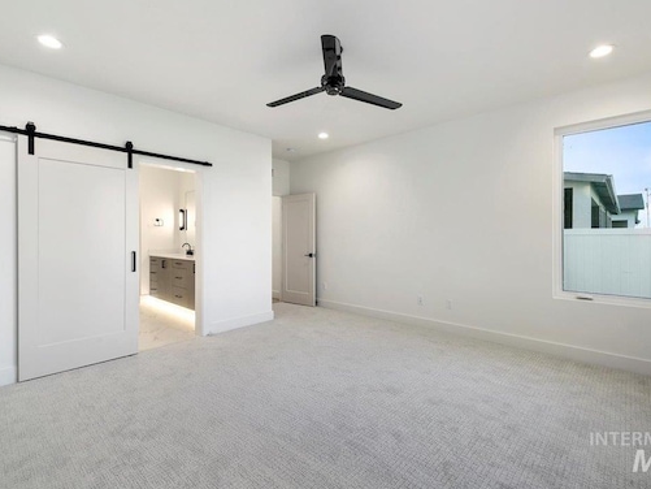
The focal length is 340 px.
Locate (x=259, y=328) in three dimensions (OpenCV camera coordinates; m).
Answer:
(-0.94, 1.19, 4.98)

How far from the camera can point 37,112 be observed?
10.8 feet

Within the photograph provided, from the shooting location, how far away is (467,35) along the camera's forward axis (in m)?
2.58

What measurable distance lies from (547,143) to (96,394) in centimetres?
513

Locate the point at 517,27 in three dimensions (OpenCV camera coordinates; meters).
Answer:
(1.45, -1.63, 2.47)

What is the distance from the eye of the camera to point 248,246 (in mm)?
5149

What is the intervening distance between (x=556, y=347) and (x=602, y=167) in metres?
2.03

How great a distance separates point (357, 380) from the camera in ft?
10.6

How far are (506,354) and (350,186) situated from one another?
137 inches

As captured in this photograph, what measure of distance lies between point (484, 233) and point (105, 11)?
14.2 ft

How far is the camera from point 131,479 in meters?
1.95

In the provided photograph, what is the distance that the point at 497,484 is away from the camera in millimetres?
1864

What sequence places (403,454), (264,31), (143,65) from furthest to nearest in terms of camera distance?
1. (143,65)
2. (264,31)
3. (403,454)

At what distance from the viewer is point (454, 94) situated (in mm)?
3714

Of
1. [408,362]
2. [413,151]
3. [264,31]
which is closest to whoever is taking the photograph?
[264,31]

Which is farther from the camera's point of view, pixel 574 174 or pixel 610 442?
pixel 574 174

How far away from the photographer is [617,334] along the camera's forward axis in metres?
3.39

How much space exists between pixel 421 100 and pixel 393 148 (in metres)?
1.42

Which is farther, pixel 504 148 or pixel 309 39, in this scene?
pixel 504 148

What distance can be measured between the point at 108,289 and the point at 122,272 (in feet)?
0.72

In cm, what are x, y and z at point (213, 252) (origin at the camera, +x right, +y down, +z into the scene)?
(-152, 10, 471)

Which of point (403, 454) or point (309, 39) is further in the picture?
point (309, 39)

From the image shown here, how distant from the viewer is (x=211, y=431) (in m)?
2.41
